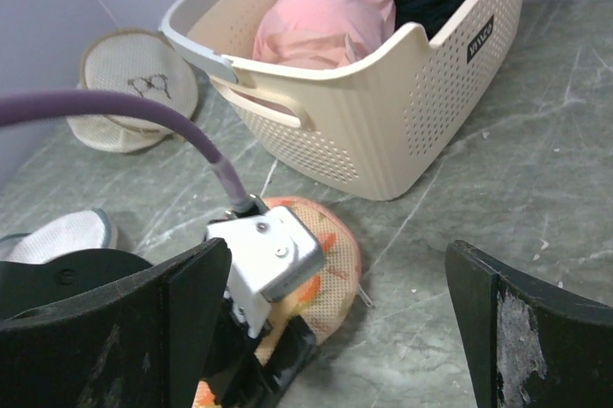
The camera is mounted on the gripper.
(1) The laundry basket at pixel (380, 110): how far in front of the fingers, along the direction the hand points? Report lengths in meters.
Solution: About 0.160 meters.
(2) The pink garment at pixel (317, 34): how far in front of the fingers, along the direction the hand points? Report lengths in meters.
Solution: About 0.321 meters.
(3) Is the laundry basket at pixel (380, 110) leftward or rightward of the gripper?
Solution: The answer is right.
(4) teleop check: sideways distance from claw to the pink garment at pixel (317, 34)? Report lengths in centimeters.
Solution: Roughly 3.2 centimeters left.
